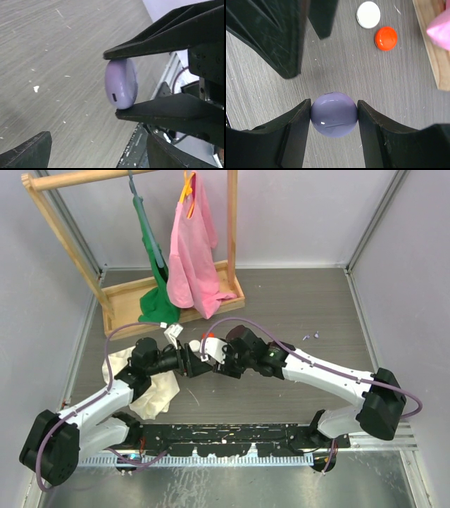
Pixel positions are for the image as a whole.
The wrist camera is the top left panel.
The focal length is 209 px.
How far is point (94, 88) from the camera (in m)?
0.38
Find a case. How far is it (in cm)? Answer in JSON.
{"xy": [121, 83], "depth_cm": 16.9}
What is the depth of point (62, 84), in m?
0.32
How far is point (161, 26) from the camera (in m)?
0.17
